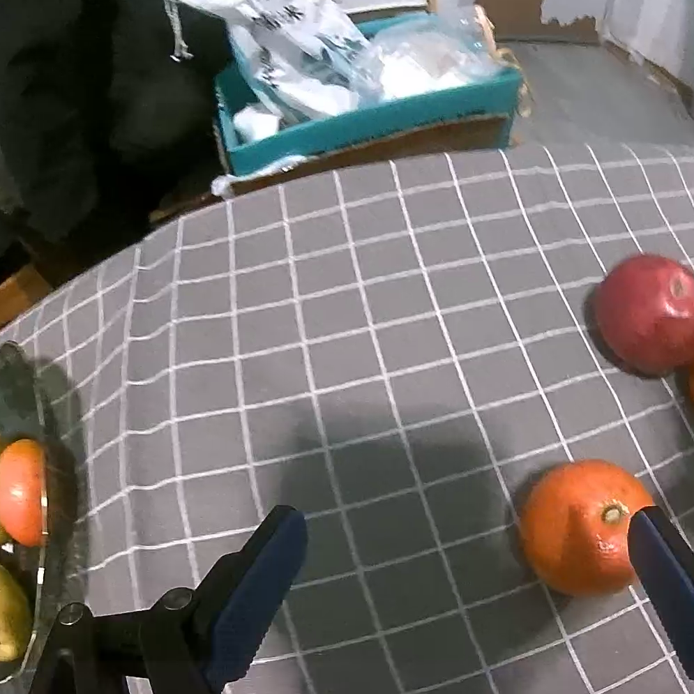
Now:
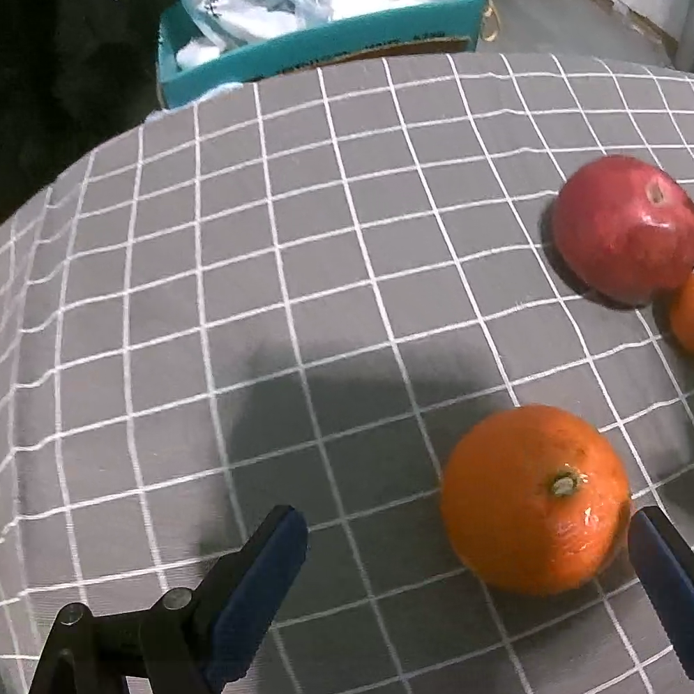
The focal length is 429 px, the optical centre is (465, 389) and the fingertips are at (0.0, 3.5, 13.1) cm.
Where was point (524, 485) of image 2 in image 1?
[584, 515]
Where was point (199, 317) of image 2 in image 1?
[308, 384]
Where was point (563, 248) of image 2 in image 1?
[603, 331]
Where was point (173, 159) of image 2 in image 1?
[263, 237]
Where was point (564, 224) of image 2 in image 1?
[604, 312]
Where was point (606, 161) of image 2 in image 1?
[638, 260]
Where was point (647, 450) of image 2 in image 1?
[671, 490]
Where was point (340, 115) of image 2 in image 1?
[413, 207]
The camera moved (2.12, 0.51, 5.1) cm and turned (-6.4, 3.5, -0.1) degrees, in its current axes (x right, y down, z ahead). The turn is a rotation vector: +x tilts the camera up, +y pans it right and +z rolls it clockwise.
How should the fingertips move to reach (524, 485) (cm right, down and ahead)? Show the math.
In image 1: (584, 515)
Lens distortion: too large to triangulate
Depth ≈ 11.5 cm
Right of the camera = (x - centre x) × depth / focal length = (524 - 465) × 11.5 / 429 = 1.6 cm
Down from the camera = (y - centre y) × depth / focal length = (485 - 389) × 11.5 / 429 = 2.6 cm
Offset = (right, down, depth) - fingertips = (1.6, 2.6, 11.5) - (0.0, 3.5, 13.1) = (1.6, -0.9, -1.6) cm
Is that point where the fingertips would close? maybe
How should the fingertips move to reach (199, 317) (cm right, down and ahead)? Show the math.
In image 1: (308, 384)
Lens distortion: too large to triangulate
Depth ≈ 16.4 cm
Right of the camera ≈ -12.0 cm
Down from the camera ≈ -3.2 cm
Offset = (right, down, depth) - fingertips = (-12.0, -3.2, 16.4) - (0.0, 3.5, 13.1) = (-12.0, -6.7, 3.3) cm
Is that point where the fingertips would close? no
